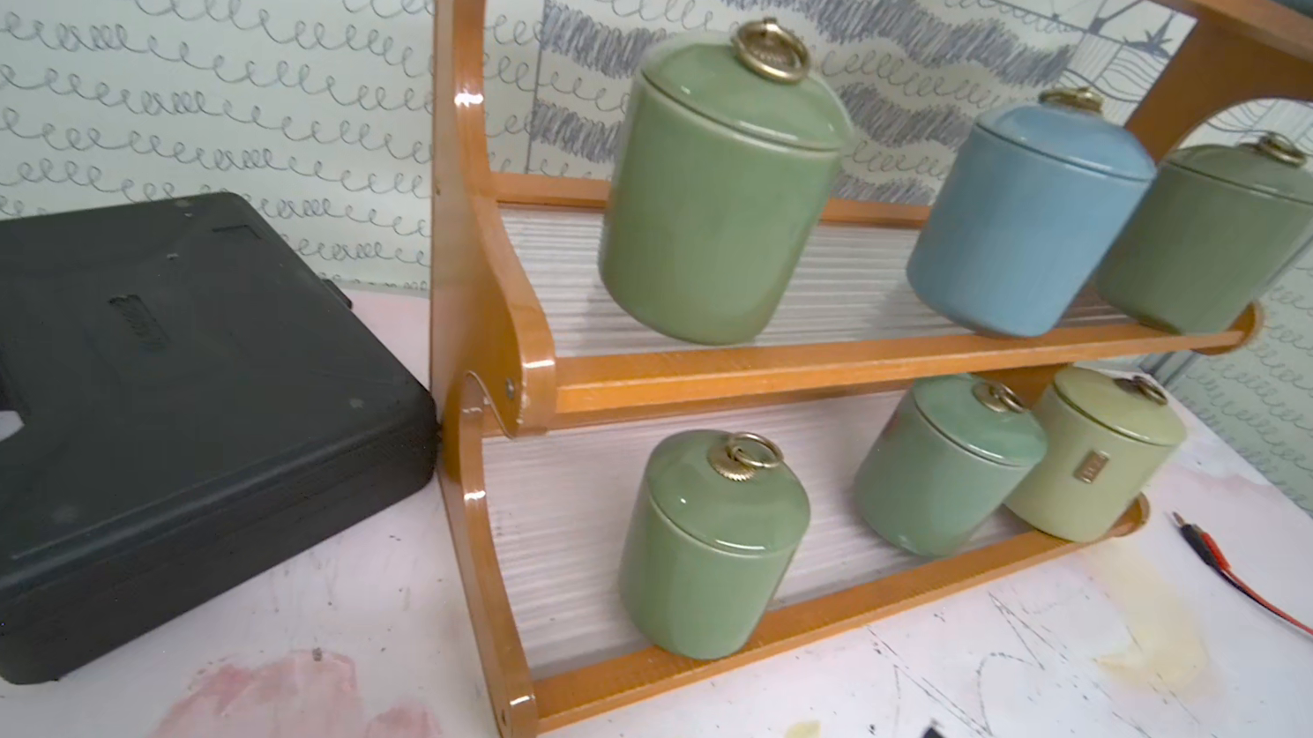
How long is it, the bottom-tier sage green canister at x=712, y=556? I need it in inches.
4 inches.
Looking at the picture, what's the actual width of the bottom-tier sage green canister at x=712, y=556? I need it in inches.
3 inches.
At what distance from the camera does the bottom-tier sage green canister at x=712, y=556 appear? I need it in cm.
24 centimetres.
